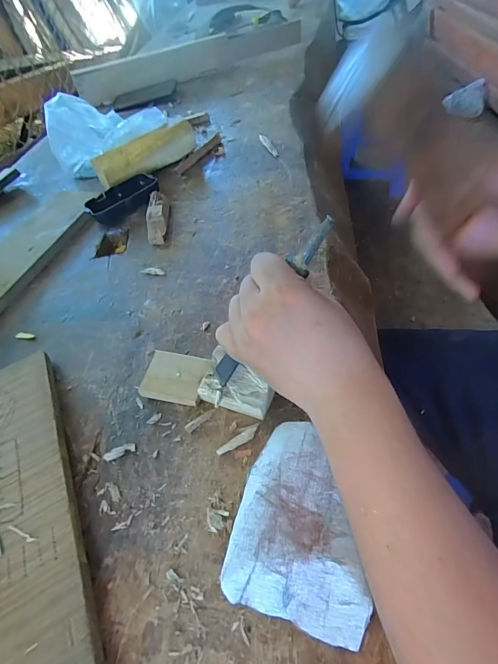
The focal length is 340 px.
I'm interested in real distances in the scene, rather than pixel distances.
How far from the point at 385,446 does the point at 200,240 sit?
1.134ft

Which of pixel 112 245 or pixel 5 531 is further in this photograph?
pixel 112 245

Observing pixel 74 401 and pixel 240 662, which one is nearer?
pixel 240 662

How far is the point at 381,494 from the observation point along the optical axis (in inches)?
7.22

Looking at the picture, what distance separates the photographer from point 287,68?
2.742 ft

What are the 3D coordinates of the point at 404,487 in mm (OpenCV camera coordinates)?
(82, 82, 179)

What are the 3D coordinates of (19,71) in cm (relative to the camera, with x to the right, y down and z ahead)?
(-105.6, -119.8, 156.7)

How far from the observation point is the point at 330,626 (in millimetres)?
196

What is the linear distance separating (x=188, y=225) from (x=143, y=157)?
177 millimetres

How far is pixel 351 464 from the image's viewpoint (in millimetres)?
201

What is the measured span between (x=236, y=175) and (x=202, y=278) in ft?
0.766

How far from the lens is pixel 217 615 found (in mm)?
208

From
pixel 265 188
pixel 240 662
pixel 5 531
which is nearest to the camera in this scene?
pixel 240 662

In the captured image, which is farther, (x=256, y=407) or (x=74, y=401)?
(x=74, y=401)

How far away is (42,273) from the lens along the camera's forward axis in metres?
0.446

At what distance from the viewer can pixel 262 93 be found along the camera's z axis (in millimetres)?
757

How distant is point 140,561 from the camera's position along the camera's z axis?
232mm

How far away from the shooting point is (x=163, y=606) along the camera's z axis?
215mm

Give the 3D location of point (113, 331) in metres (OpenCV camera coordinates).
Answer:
(-0.147, 0.000, 0.367)

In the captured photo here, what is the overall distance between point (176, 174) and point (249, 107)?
0.286 metres

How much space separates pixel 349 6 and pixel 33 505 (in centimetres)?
164.2

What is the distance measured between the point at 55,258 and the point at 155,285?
0.548 feet

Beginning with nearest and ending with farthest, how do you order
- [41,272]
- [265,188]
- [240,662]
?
[240,662]
[41,272]
[265,188]
